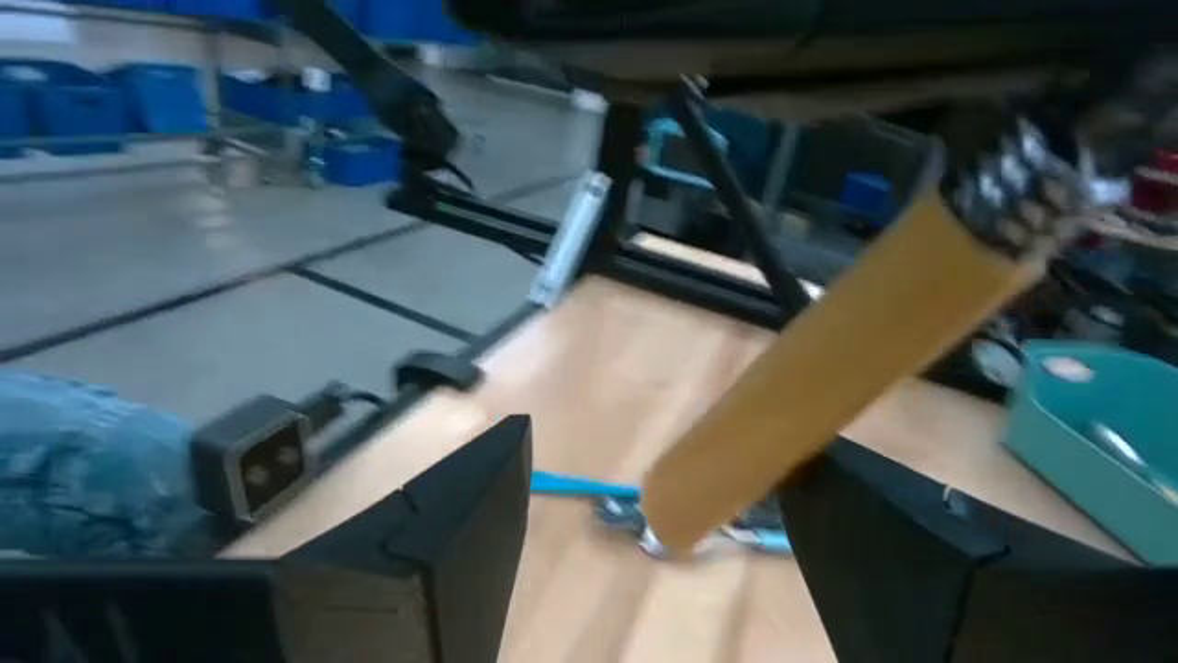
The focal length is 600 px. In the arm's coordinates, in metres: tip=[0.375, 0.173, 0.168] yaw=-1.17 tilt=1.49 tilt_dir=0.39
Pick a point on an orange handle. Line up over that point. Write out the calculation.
Orange handle: at (831, 360)
Where the gripper would land: (651, 435)
Offset right in the picture ~ 0.016 m
Offset up in the picture ~ -0.024 m (as if seen from straight overhead; perspective puts the point's pixel above the landing spot)
Picture right, in the arm's axes = (cos(yaw), sin(yaw)) = (cos(-1.17), sin(-1.17)) = (0.390, -0.921)
Picture up, in the arm's axes = (-sin(yaw), cos(yaw)) = (0.921, 0.390)
Move = offset right * picture right + offset up * picture up = 0.016 * (0.390, -0.921) + (-0.024) * (0.921, 0.390) = (-0.016, -0.024) m
Target = tip + move = (0.375, 0.173) + (-0.016, -0.024) = (0.359, 0.149) m
Length of the move = sqrt((-0.016)**2 + (-0.024)**2) = 0.029 m
Lined up to begin with (within 0.02 m)? 0.029 >= 0.02, so no
